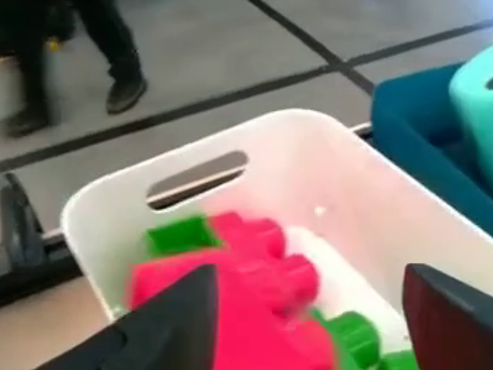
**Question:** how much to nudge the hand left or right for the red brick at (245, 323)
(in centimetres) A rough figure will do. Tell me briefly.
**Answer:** Something like 2 centimetres to the left.

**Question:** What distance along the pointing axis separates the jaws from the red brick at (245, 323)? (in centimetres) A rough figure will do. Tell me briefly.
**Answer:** 4 centimetres more.

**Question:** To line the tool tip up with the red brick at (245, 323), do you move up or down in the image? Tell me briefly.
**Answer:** Down, as the camera sees it.

